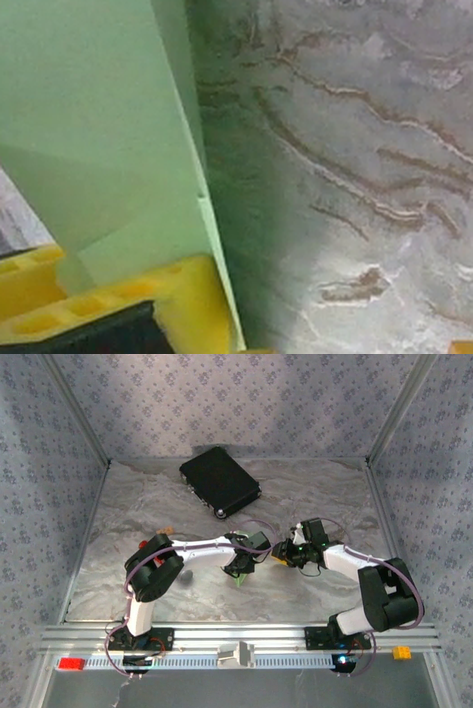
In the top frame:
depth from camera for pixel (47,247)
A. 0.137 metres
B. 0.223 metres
B. 0.223 metres
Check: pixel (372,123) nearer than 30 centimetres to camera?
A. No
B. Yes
B. Yes
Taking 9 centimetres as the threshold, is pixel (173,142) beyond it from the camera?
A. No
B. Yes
B. Yes
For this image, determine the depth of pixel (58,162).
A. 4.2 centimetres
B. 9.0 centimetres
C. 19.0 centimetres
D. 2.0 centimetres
C. 19.0 centimetres
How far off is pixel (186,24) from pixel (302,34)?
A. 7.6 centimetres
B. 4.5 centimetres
B. 4.5 centimetres
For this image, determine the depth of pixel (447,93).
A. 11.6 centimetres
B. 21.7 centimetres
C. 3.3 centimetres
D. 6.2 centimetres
A. 11.6 centimetres
